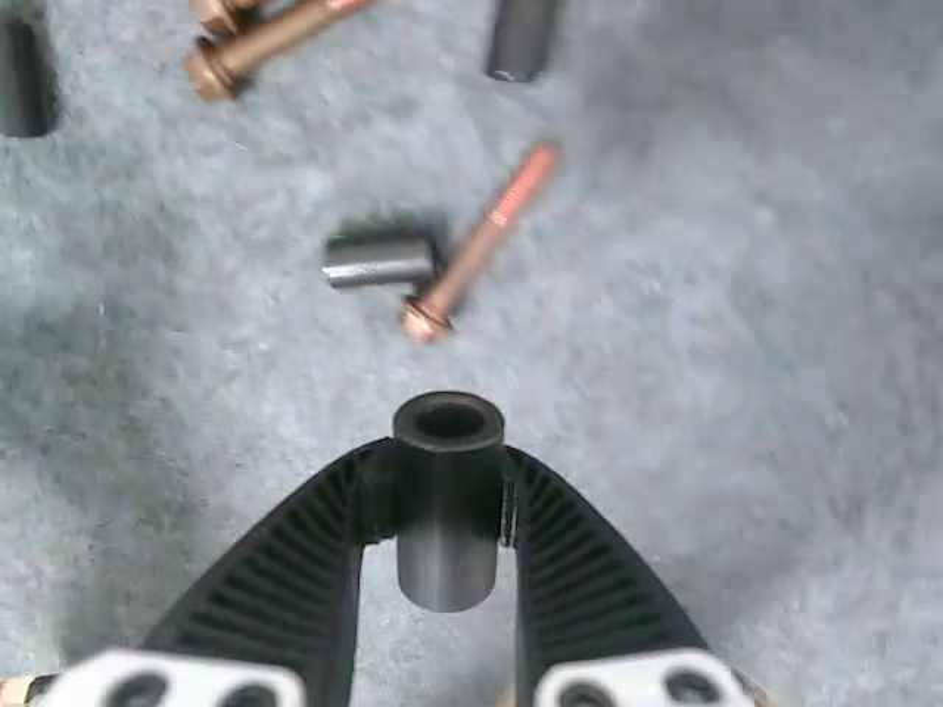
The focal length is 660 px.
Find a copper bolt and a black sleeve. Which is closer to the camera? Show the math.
Copper bolt: pixel (479, 243), depth ≈ 20.9 cm
Black sleeve: pixel (445, 508), depth ≈ 11.7 cm
Compare the depths: 11.7 < 20.9
Closer to the camera: black sleeve
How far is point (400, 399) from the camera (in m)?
0.240
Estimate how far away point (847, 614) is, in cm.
26.0
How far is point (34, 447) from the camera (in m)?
0.258
